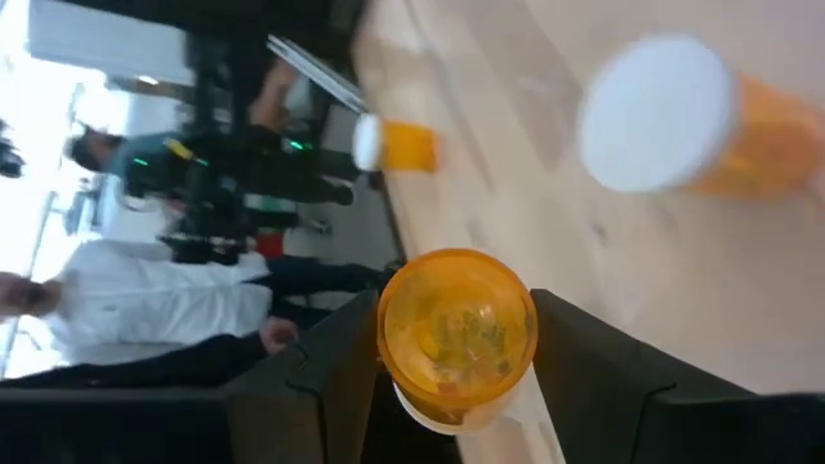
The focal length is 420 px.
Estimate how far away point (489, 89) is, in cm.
30.4
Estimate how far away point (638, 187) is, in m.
0.116
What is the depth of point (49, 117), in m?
3.151
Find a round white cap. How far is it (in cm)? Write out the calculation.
Position in the image: (368, 135)
Edges: (367, 114), (367, 170)
Span in the image = 170 - 114 = 56 px
Physical span ≈ 4.6 cm
Distance from the camera = focal length * physical span / span in the image = 420 * 4.6 / 56 = 34.5 cm
